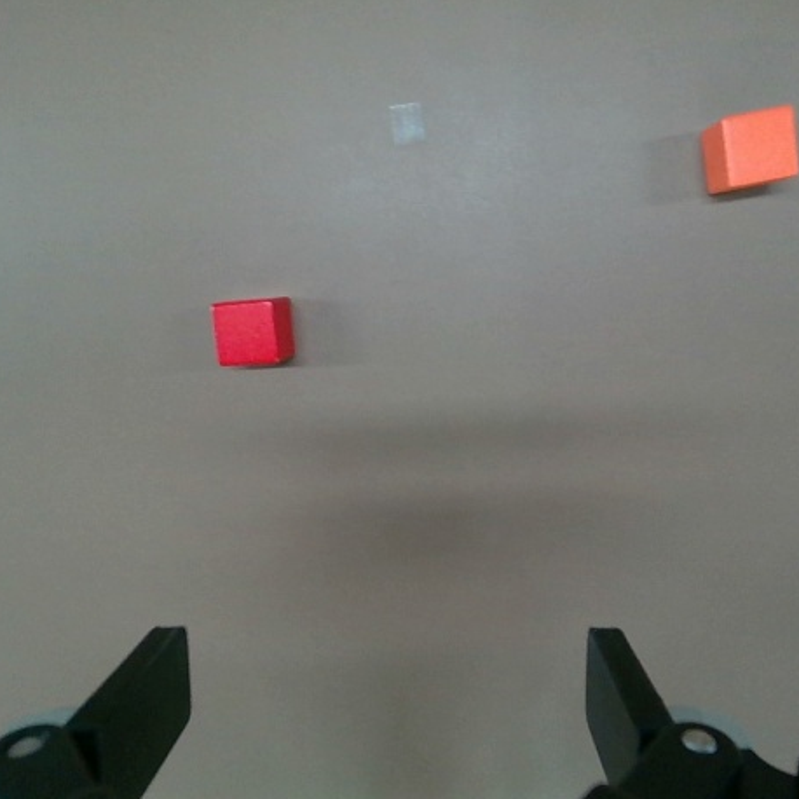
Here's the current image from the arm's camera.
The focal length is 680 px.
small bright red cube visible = 1
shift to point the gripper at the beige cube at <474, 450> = no beige cube visible
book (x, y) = book not visible
